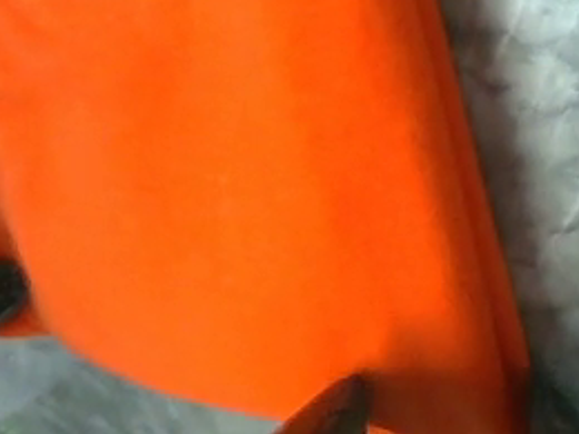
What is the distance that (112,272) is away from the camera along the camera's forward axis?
0.21m

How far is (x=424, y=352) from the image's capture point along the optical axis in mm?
145

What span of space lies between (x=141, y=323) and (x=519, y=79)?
0.413 ft

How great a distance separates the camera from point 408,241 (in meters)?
0.14

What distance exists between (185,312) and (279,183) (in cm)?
5.5

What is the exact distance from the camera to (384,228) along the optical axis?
0.14 m

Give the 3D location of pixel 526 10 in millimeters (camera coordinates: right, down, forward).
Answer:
(30, -26, 110)

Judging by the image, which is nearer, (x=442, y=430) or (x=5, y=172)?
(x=442, y=430)

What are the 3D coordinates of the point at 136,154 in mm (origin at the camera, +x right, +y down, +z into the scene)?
(-28, -11, 177)

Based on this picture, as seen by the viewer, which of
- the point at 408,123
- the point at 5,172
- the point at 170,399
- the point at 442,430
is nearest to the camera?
the point at 408,123

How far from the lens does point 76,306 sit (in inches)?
9.21

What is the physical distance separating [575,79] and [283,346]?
8.7cm

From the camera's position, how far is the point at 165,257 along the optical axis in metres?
0.19

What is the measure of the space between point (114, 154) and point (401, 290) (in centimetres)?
6.9

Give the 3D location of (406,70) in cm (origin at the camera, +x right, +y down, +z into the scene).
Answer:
(1.6, -2.0, 12.1)

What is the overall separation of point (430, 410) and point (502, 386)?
0.02m

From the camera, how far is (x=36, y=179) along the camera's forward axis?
210 millimetres

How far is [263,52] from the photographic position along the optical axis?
0.14 m

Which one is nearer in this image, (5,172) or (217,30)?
(217,30)

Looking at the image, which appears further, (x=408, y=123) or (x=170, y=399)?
(x=170, y=399)

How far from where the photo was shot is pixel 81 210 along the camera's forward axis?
203 mm

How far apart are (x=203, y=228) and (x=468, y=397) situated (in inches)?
2.43

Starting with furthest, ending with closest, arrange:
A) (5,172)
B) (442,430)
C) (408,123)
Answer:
(5,172)
(442,430)
(408,123)
